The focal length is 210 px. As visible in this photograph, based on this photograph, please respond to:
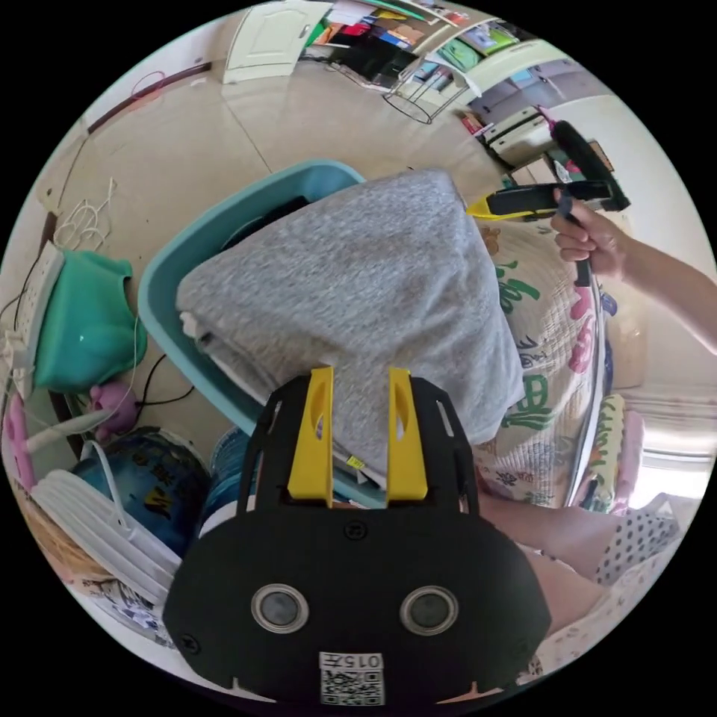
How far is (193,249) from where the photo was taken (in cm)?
26.5

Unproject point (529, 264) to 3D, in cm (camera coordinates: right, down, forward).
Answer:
(33.0, -19.8, 30.2)

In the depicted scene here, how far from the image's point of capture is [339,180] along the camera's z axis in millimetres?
349

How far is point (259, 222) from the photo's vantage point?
13.66 inches

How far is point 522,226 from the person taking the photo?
0.296 metres

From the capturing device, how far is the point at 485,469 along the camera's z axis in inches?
28.83

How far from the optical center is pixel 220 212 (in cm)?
25.0

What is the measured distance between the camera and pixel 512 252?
1.057 feet

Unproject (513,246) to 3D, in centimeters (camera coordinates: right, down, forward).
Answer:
(31.2, -24.4, 31.8)

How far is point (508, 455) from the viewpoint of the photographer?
22.17 inches

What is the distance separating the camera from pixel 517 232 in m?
0.304

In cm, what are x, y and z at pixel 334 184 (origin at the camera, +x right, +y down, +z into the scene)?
(-5.9, -40.7, 36.2)
